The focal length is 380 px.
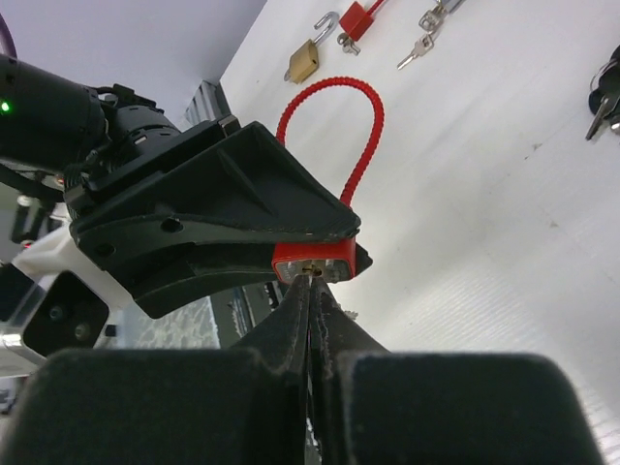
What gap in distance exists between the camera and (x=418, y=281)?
32.1 cm

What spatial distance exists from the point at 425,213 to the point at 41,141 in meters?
0.280

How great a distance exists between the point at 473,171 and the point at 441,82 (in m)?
0.099

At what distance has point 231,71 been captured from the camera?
27.71 inches

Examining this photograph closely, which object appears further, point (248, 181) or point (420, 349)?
point (420, 349)

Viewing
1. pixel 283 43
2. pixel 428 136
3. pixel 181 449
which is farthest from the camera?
pixel 283 43

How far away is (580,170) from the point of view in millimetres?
250

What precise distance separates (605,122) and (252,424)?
302 millimetres

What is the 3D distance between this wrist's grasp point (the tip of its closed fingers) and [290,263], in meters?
0.014

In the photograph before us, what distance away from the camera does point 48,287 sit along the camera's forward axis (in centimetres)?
17.7

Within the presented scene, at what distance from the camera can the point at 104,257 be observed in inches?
6.59

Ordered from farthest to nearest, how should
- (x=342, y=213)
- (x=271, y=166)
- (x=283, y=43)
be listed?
(x=283, y=43), (x=271, y=166), (x=342, y=213)

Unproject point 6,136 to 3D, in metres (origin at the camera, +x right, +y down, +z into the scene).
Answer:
(-0.165, -0.054, 0.202)

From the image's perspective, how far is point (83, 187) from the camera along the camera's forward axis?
0.169m

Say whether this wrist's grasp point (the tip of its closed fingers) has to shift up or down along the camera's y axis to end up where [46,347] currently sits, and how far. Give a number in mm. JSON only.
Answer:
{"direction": "down", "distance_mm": 32}

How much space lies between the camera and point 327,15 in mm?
495

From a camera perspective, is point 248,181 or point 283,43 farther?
point 283,43

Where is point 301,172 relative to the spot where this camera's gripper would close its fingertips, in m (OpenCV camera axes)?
(-0.005, -0.047, 0.020)

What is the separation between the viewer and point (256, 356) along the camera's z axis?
0.118 feet

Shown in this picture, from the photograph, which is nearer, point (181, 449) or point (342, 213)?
point (181, 449)

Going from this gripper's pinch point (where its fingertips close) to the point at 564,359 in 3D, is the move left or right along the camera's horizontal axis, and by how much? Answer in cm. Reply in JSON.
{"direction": "right", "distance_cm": 15.7}

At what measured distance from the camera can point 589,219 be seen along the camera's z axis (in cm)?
24.1

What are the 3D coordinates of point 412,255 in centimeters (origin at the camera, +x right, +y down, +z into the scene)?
(8.6, 1.6, 33.2)

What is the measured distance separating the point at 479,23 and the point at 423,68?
5.8 cm

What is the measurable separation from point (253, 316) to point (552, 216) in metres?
0.350

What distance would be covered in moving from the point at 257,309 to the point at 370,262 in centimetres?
33.4

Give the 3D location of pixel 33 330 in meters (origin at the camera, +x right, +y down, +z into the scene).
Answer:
(-0.125, 0.042, 0.168)
